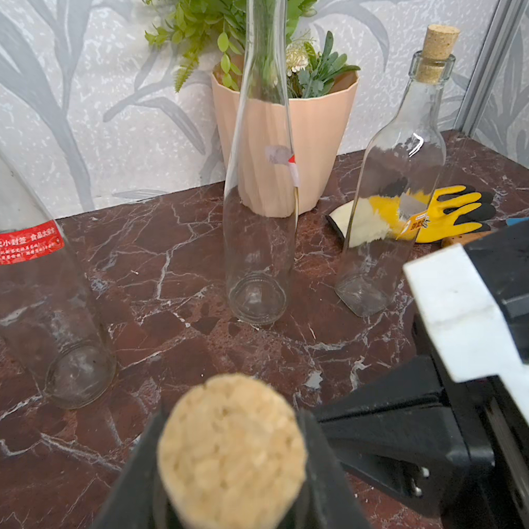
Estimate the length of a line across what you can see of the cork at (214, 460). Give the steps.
True span ≈ 2.8 cm
Opposite edges: (157, 460), (305, 460)
Span in pixels = 305 − 157 = 148 px
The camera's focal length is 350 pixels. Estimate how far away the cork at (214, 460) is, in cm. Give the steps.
Depth = focal length × true span / span in pixels = 350 × 2.8 / 148 = 6.6 cm
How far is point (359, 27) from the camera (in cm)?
60.2
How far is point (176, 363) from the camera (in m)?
0.370
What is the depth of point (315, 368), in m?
0.363
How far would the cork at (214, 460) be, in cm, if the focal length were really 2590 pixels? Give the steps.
Depth = focal length × true span / span in pixels = 2590 × 2.8 / 148 = 49.0 cm
